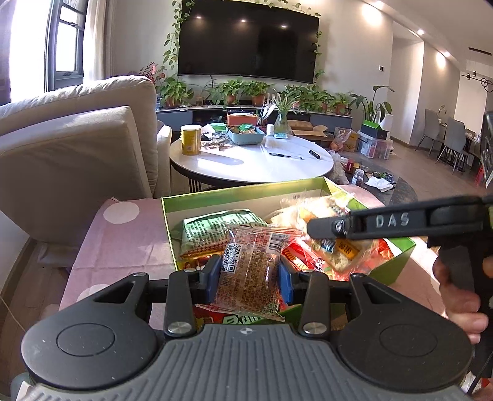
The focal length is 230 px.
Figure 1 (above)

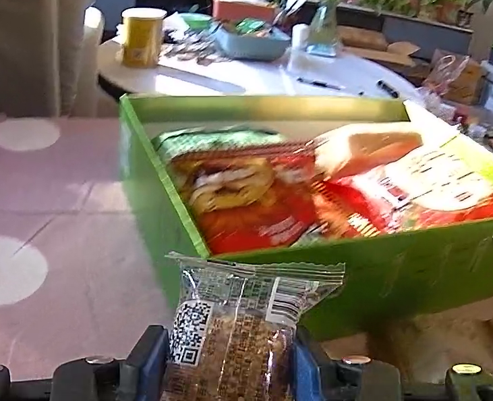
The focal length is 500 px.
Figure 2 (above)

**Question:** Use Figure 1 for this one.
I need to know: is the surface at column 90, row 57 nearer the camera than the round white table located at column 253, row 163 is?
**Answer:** nope

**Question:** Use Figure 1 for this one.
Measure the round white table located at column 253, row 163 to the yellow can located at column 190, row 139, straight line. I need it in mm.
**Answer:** 275mm

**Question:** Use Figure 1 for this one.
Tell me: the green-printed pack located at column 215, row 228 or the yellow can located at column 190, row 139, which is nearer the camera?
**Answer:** the green-printed pack

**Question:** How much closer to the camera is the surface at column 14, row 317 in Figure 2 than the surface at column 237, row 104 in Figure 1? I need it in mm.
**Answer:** 2018mm

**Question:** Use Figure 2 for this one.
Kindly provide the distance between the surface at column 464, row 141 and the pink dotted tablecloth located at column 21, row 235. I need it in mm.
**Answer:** 355mm

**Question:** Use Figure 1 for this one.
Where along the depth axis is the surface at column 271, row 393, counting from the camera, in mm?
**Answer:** 37mm

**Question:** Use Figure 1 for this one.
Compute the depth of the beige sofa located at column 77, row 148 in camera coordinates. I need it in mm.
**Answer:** 365mm

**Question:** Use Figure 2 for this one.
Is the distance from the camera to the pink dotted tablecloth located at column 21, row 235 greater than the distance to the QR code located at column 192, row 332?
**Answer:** yep

